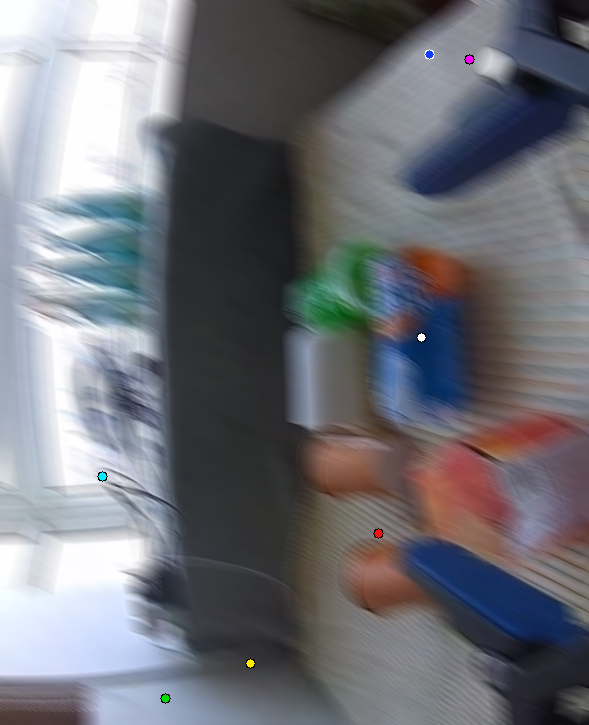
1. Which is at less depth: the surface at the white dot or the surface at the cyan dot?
The surface at the white dot
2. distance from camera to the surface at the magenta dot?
24.4 cm
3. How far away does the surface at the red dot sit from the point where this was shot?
41.9 cm
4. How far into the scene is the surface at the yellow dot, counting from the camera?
62.1 cm
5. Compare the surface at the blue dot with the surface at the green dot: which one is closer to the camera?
The surface at the blue dot
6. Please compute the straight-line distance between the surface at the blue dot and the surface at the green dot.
93.2 cm
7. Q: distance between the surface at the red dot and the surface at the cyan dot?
113.1 cm
